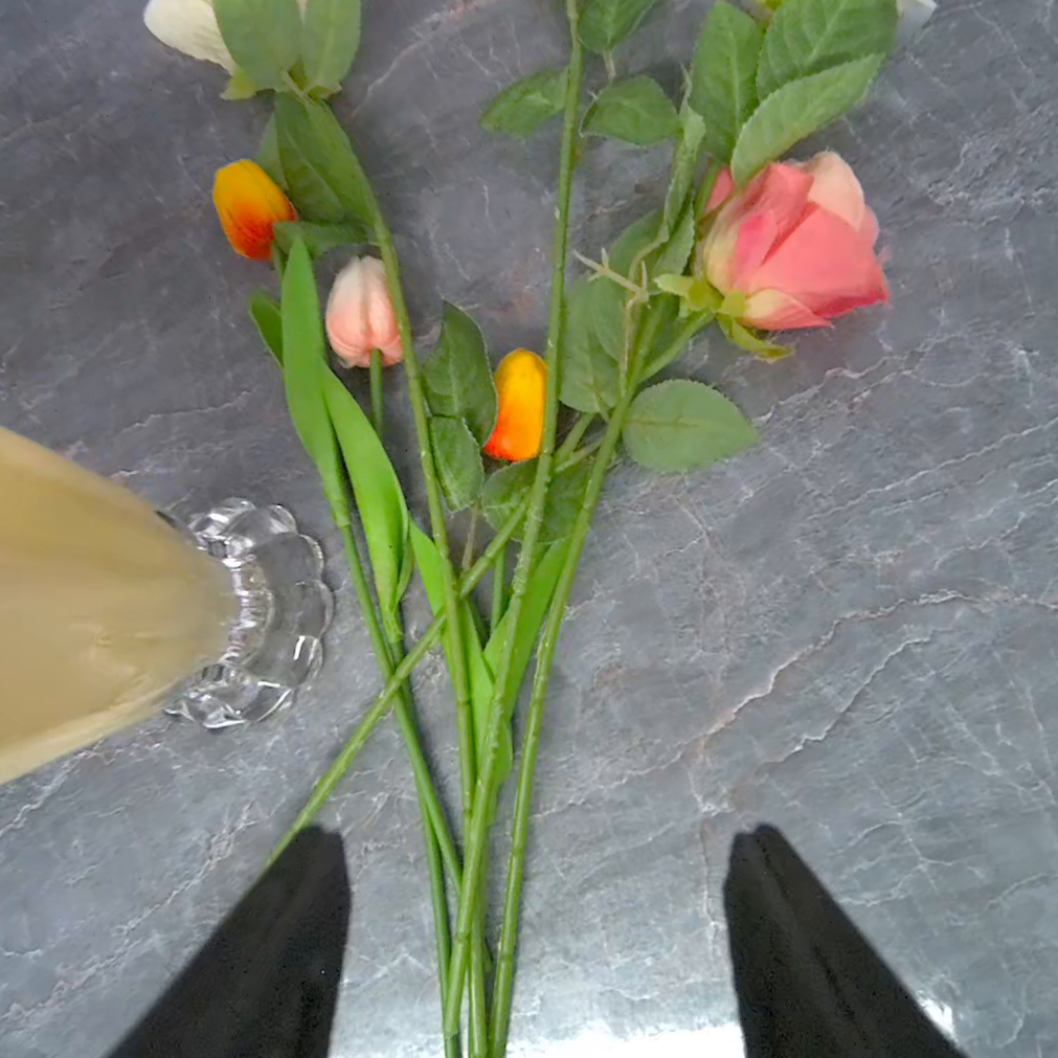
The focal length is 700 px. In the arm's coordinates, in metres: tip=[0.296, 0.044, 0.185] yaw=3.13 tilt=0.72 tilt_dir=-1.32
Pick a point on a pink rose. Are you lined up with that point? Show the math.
Pink rose: pixel (792, 238)
Where the gripper would land if lowered straight down: (634, 728)
Gap right in the image ≈ 0.059 m
Gap up in the image ≈ 0.151 m
Image right, in the arm's axes = (cos(yaw), sin(yaw)) = (cos(3.13), sin(3.13)) = (-1.000, 0.012)
Image up, in the arm's axes = (-sin(yaw), cos(yaw)) = (-0.012, -1.000)
Move = gap right × image right + gap up × image up = 0.059 × (-1.000, 0.012) + 0.151 × (-0.012, -1.000) = (-0.061, -0.150) m
Target = tip + move = (0.296, 0.044) + (-0.061, -0.150) = (0.235, -0.106) m
Length of the move = √((-0.061)² + (-0.150)²) = 0.162 m
Lined up (within 0.02 m)? 0.162 ≥ 0.02, so no
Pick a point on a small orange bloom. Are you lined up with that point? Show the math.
Small orange bloom: pixel (248, 198)
Where the gripper would land if lowered straight down: (634, 728)
Gap right in the image ≈ -0.162 m
Gap up in the image ≈ 0.206 m
Image right, in the arm's axes = (cos(yaw), sin(yaw)) = (cos(3.13), sin(3.13)) = (-1.000, 0.012)
Image up, in the arm's axes = (-sin(yaw), cos(yaw)) = (-0.012, -1.000)
Move = gap right × image right + gap up × image up = -0.162 × (-1.000, 0.012) + 0.206 × (-0.012, -1.000) = (0.160, -0.208) m
Target = tip + move = (0.296, 0.044) + (0.160, -0.208) = (0.456, -0.164) m
Length of the move = √(0.160² + (-0.208)²) = 0.262 m
Lined up (within 0.02 m)? 0.262 ≥ 0.02, so no
